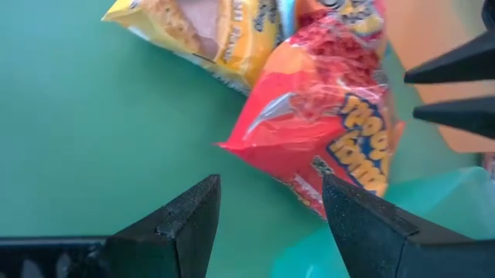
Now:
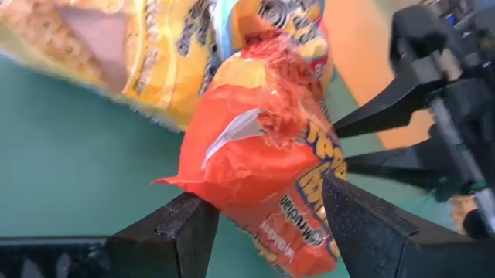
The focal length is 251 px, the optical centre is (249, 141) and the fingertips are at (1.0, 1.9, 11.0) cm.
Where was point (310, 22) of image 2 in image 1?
[367, 0]
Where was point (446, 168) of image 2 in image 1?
out of view
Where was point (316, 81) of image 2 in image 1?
[370, 52]
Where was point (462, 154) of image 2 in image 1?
out of view
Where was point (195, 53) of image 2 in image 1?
[267, 30]
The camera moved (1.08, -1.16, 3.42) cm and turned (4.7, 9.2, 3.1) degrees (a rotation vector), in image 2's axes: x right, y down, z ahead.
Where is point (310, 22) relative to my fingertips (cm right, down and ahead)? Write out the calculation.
Match in image 1: (367, 0)
Lens distortion: small
Without the rotation = (367, 0) rotated by (-4.7, -9.2, -3.1) degrees = (311, 28)
Disparity in y = 28 - 22 = 6 px, too small to triangulate
Depth by eye ≈ 17.4 cm
Right of the camera ≈ 4.2 cm
Down from the camera ≈ -8.4 cm
Offset = (right, down, depth) - fingertips = (4.2, -8.4, 17.4) - (1.0, 1.9, 11.0) = (3.2, -10.3, 6.4) cm
Between the fingers? no
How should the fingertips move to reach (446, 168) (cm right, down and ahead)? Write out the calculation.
Match in image 1: out of view, so can't triangulate
Depth by eye ≈ 15.3 cm
Right of the camera ≈ 12.2 cm
Down from the camera ≈ 1.7 cm
Offset = (right, down, depth) - fingertips = (12.2, 1.7, 15.3) - (1.0, 1.9, 11.0) = (11.2, -0.2, 4.3) cm
Between the fingers? no
